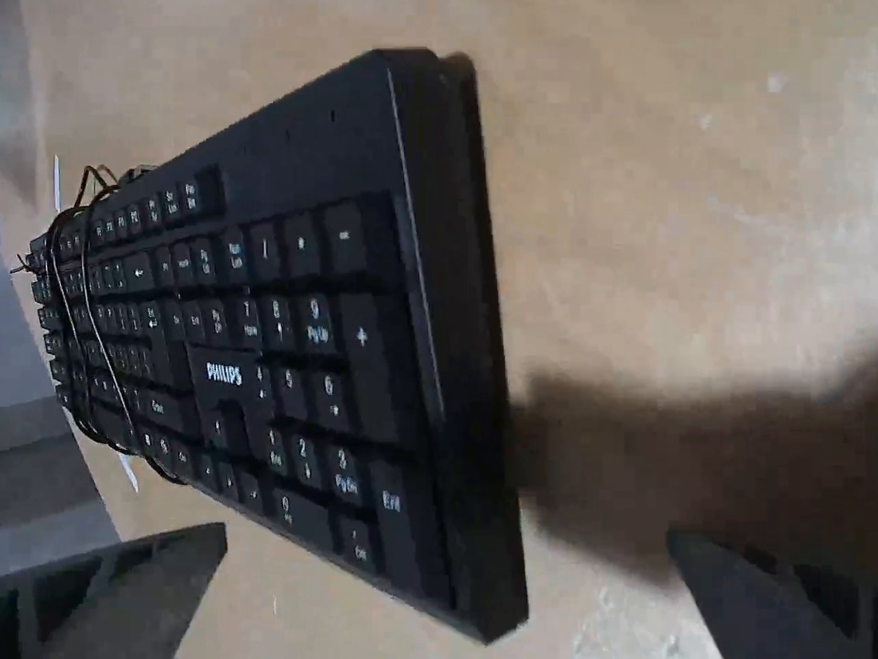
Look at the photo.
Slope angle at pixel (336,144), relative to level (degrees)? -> 3
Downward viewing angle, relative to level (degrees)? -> 39
